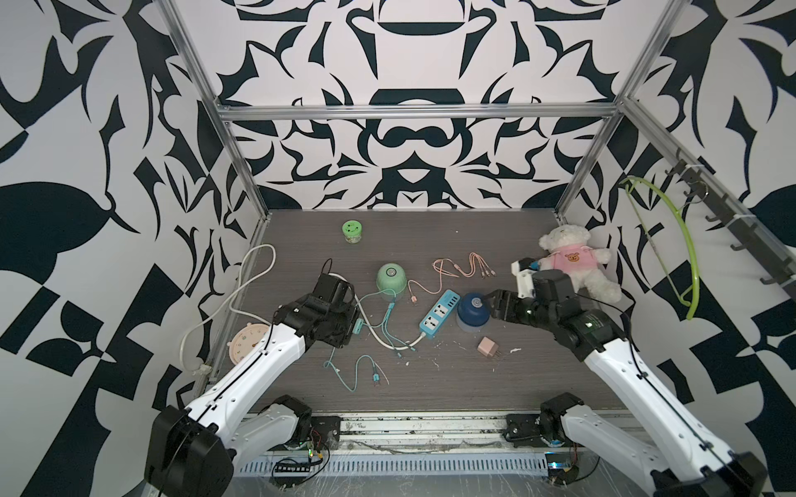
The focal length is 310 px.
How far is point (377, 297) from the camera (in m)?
0.946
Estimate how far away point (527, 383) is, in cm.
83.4
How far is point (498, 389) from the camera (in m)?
0.822
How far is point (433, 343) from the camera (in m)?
0.898
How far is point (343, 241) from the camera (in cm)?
111.6
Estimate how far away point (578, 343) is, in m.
0.523
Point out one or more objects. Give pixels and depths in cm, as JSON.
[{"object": "green lidded round tin", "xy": [352, 230], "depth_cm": 109.9}, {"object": "pink charger plug cube", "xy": [487, 347], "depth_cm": 86.5}]
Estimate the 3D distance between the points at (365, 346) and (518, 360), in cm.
43.0
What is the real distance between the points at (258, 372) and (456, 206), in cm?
96.3
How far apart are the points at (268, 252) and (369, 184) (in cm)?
42.8
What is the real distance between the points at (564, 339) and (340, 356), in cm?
57.8
